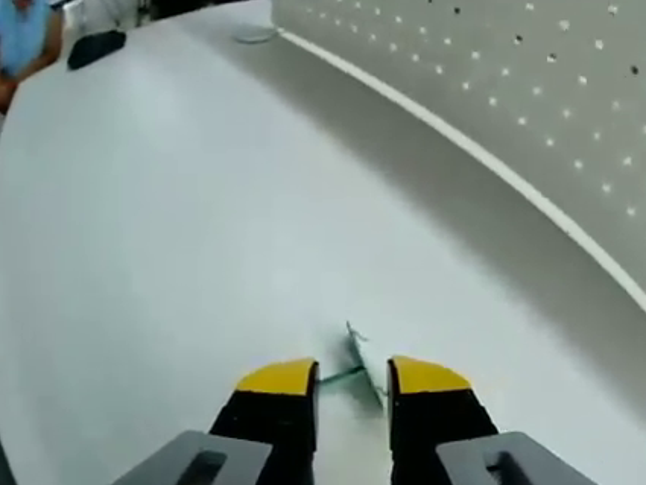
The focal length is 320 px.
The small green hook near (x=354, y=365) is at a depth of 135 millimetres.
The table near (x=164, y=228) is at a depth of 171 millimetres.
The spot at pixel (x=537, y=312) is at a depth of 151 millimetres.
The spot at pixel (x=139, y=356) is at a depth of 128 millimetres.
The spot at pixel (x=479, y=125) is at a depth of 211 millimetres.
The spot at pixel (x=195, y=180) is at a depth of 194 millimetres.
